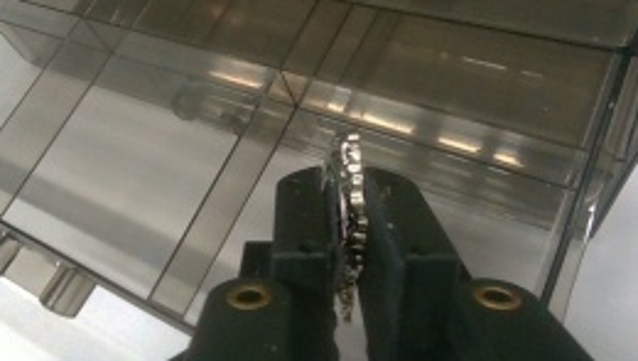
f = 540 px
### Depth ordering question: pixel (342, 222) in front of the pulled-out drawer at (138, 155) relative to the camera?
Yes.

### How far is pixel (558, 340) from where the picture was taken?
64 mm.

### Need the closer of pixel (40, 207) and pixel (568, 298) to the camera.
Pixel (568, 298).

